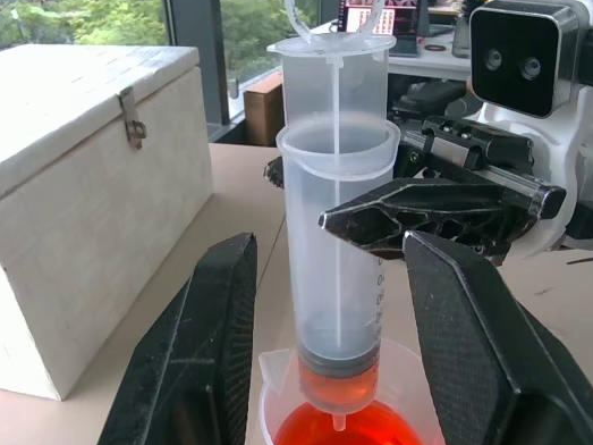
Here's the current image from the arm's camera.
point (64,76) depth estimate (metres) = 0.37
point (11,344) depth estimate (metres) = 0.28
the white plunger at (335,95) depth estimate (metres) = 0.13
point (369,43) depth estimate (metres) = 0.13
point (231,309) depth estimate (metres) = 0.07
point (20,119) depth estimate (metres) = 0.29
